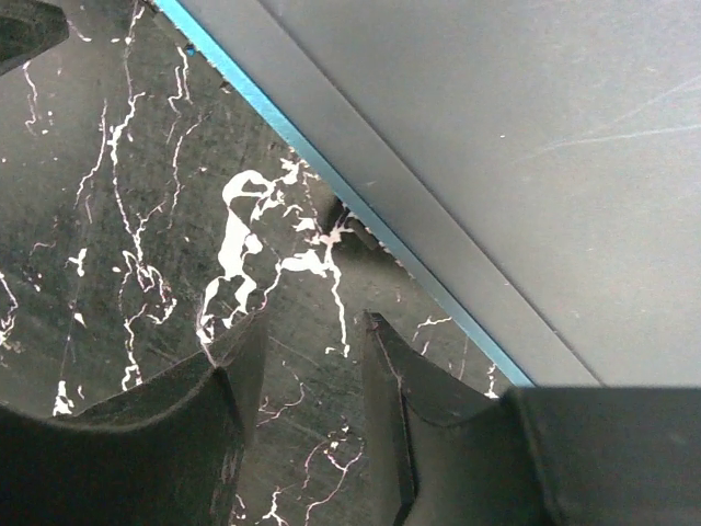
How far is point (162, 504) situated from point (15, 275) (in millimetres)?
230

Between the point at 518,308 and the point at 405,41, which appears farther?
the point at 518,308

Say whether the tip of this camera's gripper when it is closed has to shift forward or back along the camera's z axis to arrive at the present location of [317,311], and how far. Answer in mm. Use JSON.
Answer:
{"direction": "forward", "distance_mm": 58}

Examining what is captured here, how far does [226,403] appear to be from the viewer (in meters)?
0.097

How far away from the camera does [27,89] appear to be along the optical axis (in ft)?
0.623

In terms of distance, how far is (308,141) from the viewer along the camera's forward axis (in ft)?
0.430

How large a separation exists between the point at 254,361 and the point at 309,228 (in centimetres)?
7.1

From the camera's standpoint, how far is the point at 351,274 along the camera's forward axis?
19.5 centimetres

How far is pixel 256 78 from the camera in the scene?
0.126m

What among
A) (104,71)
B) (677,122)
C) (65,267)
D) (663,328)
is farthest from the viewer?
(65,267)

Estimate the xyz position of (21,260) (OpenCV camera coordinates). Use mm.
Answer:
(-165, -1, 231)

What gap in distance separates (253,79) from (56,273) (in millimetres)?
167

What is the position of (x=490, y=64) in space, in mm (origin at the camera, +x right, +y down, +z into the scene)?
(33, -47, 113)

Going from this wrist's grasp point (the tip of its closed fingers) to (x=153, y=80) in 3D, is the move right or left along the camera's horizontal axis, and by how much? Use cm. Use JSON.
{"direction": "left", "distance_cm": 6.2}

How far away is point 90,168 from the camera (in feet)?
0.655

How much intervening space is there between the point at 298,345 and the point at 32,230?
0.139 metres

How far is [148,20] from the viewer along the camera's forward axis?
6.64 inches

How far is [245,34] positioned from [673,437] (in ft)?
0.409

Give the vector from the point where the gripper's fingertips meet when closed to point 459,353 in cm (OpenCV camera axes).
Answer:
(5.8, 1.9, 5.2)

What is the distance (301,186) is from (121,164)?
0.079m

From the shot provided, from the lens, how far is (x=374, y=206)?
135 millimetres

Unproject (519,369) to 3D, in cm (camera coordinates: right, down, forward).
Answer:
(5.2, 3.3, 14.8)

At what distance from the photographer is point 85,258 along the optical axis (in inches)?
8.72

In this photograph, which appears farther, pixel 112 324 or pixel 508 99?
pixel 112 324

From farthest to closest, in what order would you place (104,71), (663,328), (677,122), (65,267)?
1. (65,267)
2. (104,71)
3. (663,328)
4. (677,122)

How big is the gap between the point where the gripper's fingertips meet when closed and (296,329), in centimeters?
6.6

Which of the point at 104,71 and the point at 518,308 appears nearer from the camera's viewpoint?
the point at 518,308
